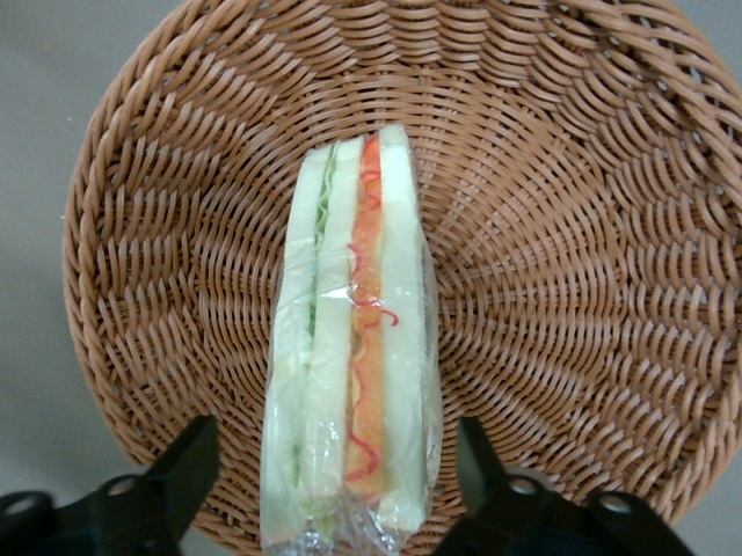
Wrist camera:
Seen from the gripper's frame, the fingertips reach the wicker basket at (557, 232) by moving 10 centimeters right, 7 centimeters up and 5 centimeters forward.
